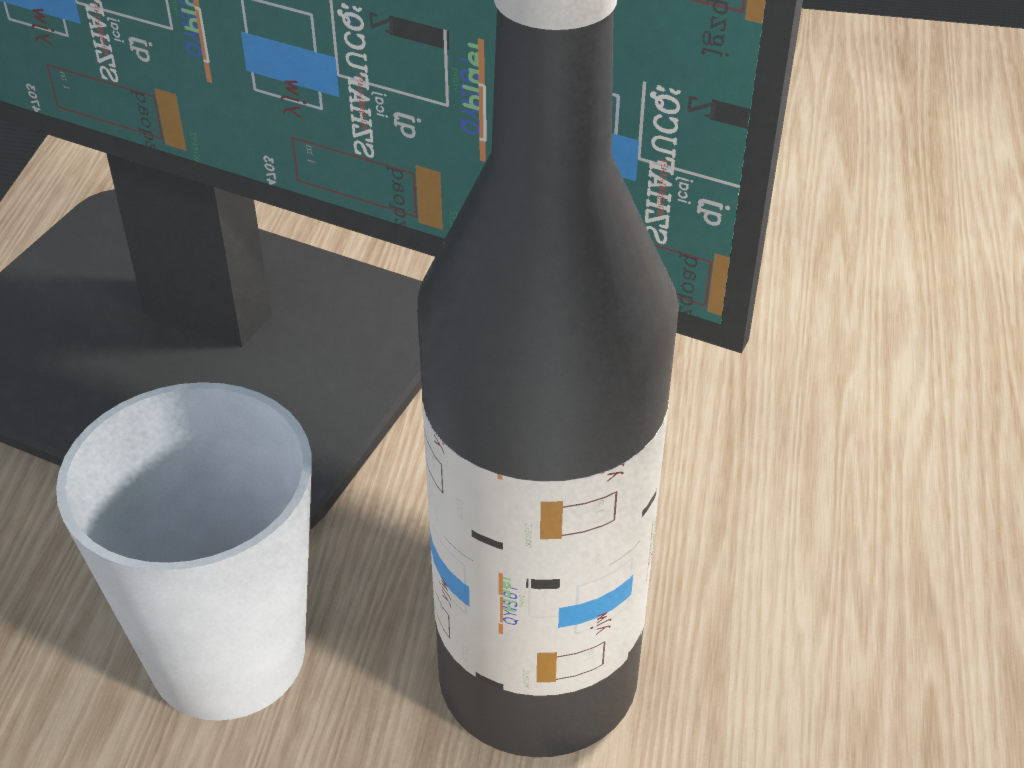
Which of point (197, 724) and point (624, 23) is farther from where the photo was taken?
point (197, 724)

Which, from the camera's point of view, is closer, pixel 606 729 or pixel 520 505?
pixel 520 505

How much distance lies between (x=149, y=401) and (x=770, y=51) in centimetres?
24.2

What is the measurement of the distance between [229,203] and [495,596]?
24.0 cm

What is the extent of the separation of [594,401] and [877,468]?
26.5 cm

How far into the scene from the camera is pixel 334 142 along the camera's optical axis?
0.537m

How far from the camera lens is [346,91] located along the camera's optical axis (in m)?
0.518

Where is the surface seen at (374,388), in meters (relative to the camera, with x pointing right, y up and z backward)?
(-0.061, -0.002, -0.644)

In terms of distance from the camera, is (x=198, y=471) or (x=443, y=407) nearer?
(x=443, y=407)

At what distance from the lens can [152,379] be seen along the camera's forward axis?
0.648m

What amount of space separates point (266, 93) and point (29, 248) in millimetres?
235

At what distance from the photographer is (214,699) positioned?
52.1cm

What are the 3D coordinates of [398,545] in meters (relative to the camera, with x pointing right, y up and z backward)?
(-0.047, -0.066, -0.593)

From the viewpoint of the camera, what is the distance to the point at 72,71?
577 millimetres

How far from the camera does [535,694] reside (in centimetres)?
49.5

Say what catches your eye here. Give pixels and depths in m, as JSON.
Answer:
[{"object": "cup", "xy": [189, 507], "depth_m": 0.540}]

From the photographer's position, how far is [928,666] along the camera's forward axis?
0.551 metres

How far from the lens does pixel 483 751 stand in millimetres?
525
